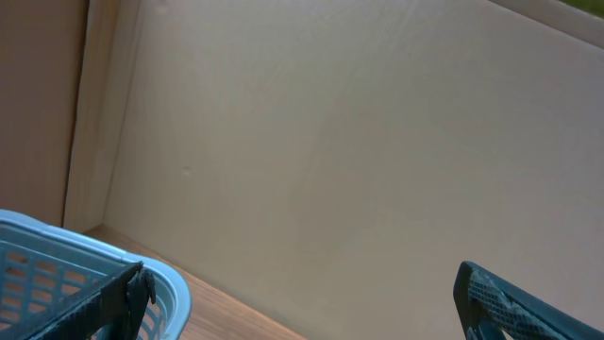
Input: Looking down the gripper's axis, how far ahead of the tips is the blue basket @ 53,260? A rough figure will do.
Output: That'd be 21 cm.
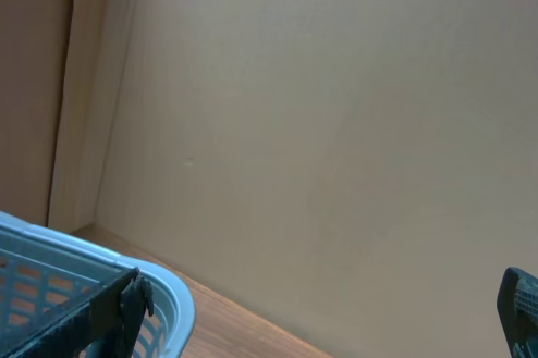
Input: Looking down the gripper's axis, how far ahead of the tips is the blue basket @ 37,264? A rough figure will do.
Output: That'd be 21 cm.
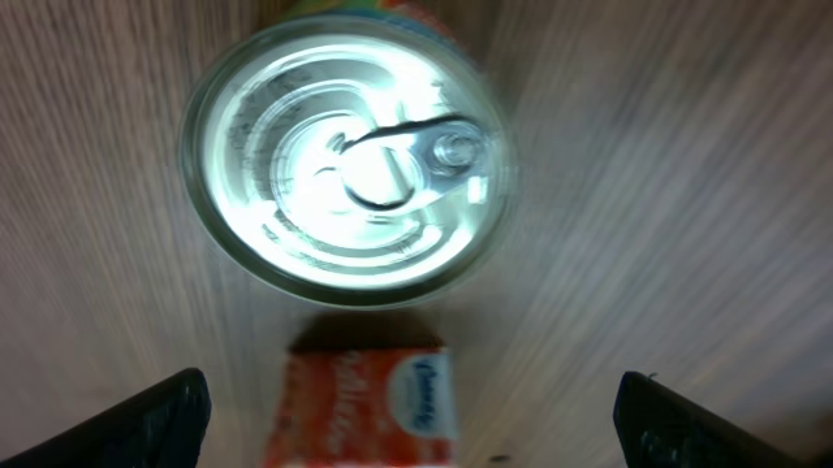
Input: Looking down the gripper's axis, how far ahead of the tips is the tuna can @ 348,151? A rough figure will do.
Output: That'd be 2 cm.
